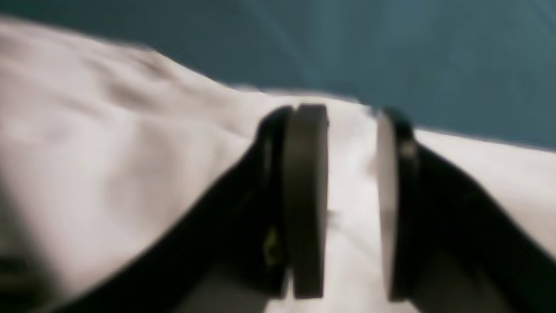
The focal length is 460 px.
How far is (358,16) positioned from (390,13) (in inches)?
0.72

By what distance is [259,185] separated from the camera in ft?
0.29

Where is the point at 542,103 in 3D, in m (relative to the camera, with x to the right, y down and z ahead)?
(0.126, -0.025, 0.203)

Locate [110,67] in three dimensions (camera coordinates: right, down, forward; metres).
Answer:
(-0.102, -0.056, 0.306)

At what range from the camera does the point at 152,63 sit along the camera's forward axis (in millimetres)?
299

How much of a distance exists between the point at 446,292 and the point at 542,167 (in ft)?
0.44

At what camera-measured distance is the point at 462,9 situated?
0.767 feet

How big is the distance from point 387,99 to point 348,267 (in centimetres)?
8.8

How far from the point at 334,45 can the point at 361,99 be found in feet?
0.13

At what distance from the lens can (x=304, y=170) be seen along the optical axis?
89mm

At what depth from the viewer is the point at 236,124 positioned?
0.26 metres

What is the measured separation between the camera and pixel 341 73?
0.816 ft

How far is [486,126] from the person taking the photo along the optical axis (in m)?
0.21

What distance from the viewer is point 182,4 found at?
30.9cm

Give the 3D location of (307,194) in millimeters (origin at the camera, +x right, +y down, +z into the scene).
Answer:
(6, 7, 90)

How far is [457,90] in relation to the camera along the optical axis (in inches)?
8.71

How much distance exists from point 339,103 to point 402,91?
0.110ft

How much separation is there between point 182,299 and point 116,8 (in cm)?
30.8
